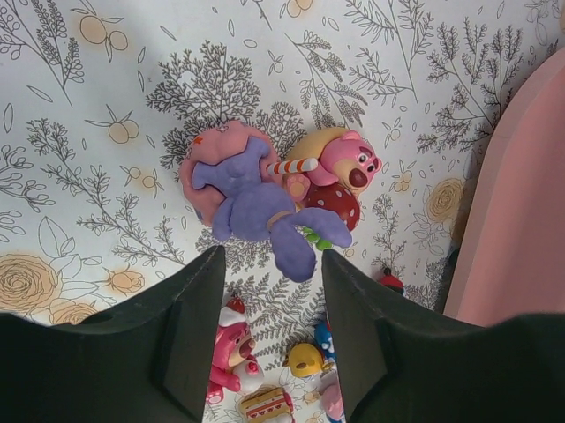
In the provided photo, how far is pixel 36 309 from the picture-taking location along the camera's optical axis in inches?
7.95

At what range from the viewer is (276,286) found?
0.847ft

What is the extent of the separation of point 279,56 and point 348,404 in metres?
0.170

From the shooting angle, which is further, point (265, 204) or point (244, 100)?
point (244, 100)

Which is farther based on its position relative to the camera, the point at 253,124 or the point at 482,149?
the point at 482,149

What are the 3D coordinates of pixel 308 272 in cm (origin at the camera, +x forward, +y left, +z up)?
(14.2, -1.4, -2.4)

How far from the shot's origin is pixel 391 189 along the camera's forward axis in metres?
0.258

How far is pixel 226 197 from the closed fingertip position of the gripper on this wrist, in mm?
49

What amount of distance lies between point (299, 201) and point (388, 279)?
130 mm

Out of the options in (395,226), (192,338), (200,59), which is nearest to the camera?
(192,338)

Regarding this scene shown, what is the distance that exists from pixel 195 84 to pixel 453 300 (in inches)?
11.11

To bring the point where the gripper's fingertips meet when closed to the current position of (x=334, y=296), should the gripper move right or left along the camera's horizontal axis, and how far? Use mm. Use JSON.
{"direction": "right", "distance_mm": 21}

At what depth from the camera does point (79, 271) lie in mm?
202

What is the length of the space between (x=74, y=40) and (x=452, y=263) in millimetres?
331

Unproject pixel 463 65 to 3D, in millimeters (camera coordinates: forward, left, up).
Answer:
(234, -128, 102)

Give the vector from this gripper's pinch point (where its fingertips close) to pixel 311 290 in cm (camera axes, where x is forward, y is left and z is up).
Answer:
(12.3, -2.9, -4.2)

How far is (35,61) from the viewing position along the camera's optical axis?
0.154 metres

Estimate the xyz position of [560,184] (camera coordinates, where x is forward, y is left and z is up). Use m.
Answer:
(0.281, -0.234, 0.025)

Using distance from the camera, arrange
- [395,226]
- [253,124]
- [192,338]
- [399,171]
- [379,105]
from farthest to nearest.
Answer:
[395,226]
[399,171]
[379,105]
[253,124]
[192,338]

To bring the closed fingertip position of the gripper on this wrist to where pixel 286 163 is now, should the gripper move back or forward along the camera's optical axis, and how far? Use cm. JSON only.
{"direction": "forward", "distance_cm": 2.9}

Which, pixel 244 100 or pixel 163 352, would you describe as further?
pixel 244 100

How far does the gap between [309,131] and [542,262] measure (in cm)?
27.3

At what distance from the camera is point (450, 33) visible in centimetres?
22.1

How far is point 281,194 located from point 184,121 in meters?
0.067

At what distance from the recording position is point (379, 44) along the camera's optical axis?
0.207 meters

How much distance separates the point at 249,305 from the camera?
0.256m

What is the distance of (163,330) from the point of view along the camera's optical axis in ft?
0.236
